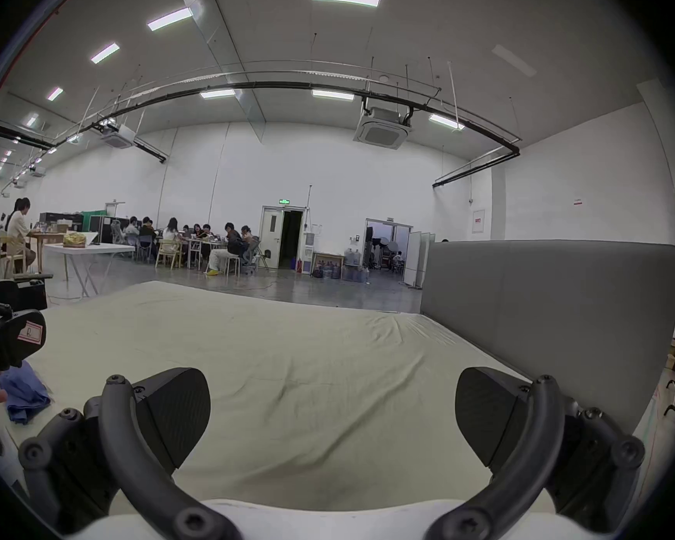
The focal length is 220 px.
Question: Give me the depth of point <327, 340>. Give it in cm. Round it. Just the number.
Answer: 87

Question: Of point <224, 298> and point <492, 186>, which is a longer way from the camera?
Answer: point <492, 186>

Question: Which is the more faraway one, point <203, 240> or point <185, 159>?
Answer: point <185, 159>

